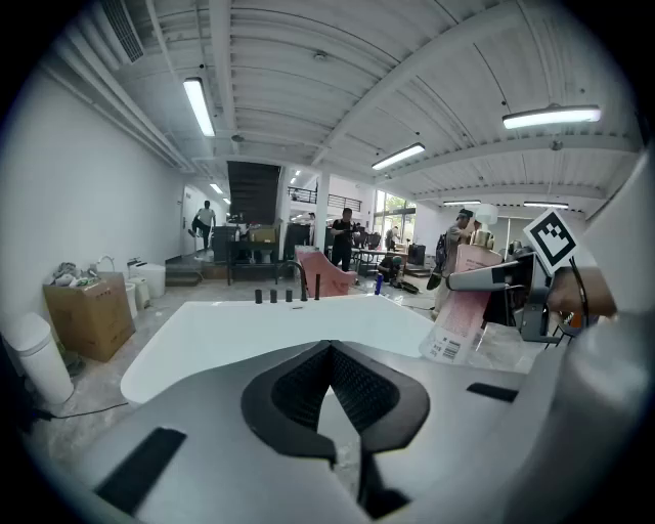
Is it the bottle located at <464, 308> or the spot at pixel <379, 284> that's closer to the camera?
[A] the bottle located at <464, 308>
[B] the spot at pixel <379, 284>
Answer:
A
Is it the spot at pixel <292, 321> or the spot at pixel <246, 183> that's closer to the camera?
[A] the spot at pixel <246, 183>
[B] the spot at pixel <292, 321>
Answer:
B
Is it the spot at pixel <296, 265> or the spot at pixel <329, 249> that's closer to the camera?
[A] the spot at pixel <329, 249>
[B] the spot at pixel <296, 265>
Answer:
B
Is it the spot at pixel <217, 238> or the spot at pixel <405, 210> that's closer to the camera?
[A] the spot at pixel <405, 210>
[B] the spot at pixel <217, 238>
Answer:
B
The bottle located at <464, 308> from the spot at pixel <246, 183>, distance?
[A] 489 cm
[B] 2226 cm
[C] 1043 cm
Answer:
A
